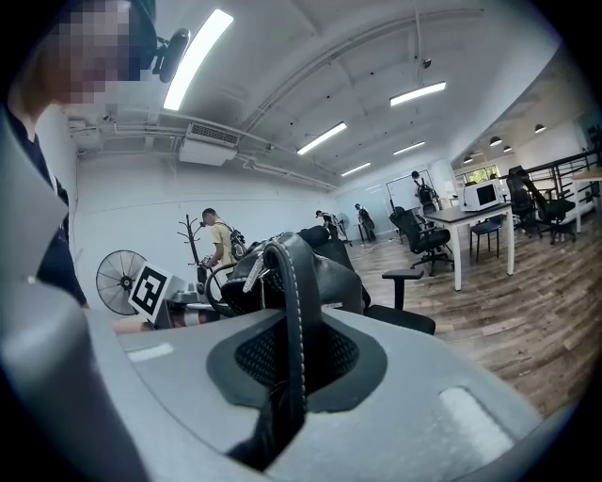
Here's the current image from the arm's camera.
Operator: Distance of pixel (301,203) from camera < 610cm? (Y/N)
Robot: Y
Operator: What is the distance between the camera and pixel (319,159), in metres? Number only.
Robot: 5.055
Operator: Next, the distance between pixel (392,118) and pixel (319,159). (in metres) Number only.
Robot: 2.930
